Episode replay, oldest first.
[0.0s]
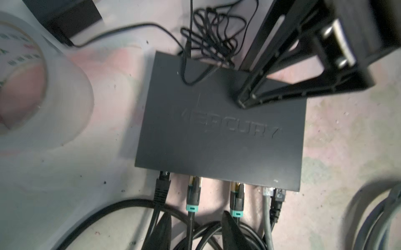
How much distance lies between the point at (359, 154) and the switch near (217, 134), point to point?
20.9 cm
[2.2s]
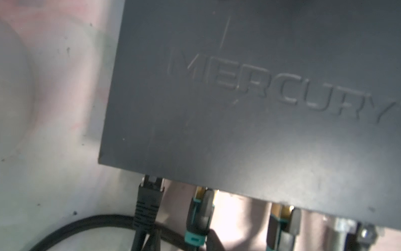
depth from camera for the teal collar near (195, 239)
8.6 cm
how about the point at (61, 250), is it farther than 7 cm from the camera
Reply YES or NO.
YES
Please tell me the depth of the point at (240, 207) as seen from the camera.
10.8 cm
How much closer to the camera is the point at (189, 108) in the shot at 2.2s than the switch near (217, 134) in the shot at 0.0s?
5.7 cm
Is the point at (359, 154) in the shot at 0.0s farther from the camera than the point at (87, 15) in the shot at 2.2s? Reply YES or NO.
YES
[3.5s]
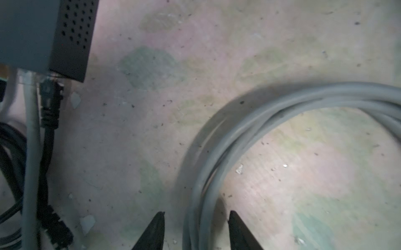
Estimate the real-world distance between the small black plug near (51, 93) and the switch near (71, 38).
3.7 cm
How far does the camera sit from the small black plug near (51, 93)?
9.3 cm
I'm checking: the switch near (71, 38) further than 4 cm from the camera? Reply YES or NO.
YES
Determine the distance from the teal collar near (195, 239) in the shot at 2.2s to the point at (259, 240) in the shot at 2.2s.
4.9 cm
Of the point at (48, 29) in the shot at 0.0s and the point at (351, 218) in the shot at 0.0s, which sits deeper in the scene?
The point at (351, 218) in the shot at 0.0s
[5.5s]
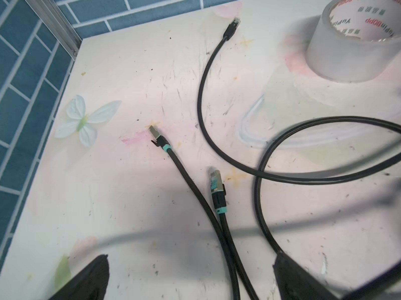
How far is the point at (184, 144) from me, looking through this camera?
22.4 cm
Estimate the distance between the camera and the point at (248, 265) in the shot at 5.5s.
15.8 cm
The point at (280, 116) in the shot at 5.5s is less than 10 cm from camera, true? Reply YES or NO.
NO
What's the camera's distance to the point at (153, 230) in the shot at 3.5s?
7.5 cm
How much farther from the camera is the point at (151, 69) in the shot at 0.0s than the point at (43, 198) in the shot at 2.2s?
6.4 cm
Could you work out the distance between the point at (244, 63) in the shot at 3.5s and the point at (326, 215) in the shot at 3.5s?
11.5 cm
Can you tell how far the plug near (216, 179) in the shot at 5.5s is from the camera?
18.7 cm
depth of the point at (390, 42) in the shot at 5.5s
19.2 cm
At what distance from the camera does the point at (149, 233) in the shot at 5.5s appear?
18.0 cm
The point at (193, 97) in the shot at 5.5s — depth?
25.9 cm
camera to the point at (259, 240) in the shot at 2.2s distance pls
10.9 cm
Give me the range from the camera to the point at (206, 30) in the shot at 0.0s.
16.7 cm
